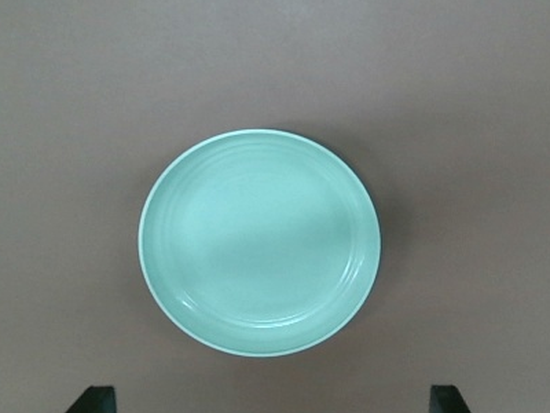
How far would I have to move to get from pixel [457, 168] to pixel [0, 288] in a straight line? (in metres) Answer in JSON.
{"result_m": 0.412}

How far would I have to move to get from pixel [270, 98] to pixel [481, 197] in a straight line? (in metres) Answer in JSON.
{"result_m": 0.199}

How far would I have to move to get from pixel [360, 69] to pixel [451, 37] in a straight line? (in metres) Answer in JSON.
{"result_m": 0.076}

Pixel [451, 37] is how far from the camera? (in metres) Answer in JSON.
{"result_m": 0.414}

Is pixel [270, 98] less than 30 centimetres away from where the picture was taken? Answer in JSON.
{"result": false}

